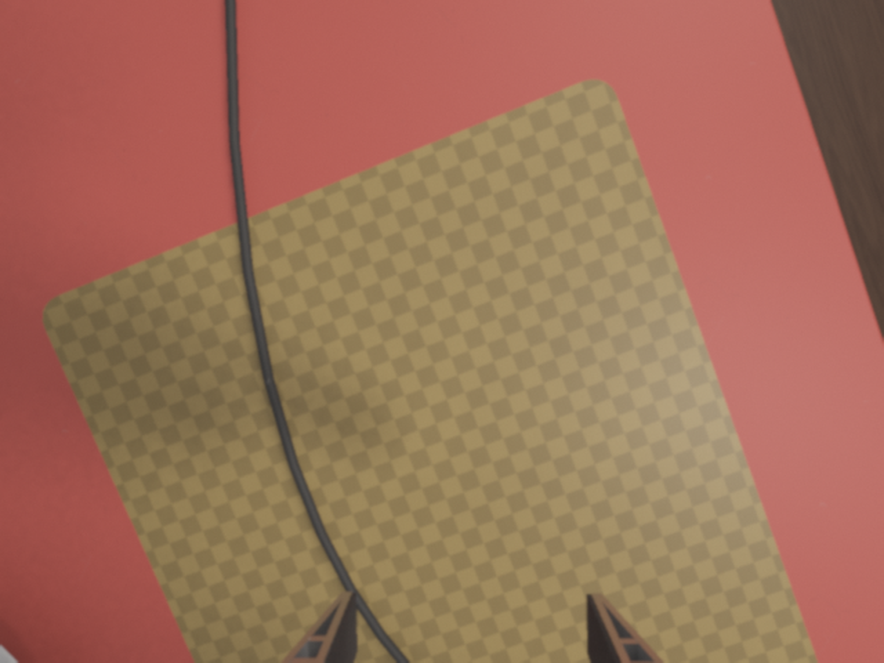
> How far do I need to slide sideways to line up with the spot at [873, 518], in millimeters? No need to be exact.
Right: 198 mm.
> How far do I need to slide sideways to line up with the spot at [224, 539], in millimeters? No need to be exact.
Left: 124 mm.
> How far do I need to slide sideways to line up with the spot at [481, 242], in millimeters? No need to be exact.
Right: 6 mm.
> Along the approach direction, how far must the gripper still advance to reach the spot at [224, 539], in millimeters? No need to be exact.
118 mm.
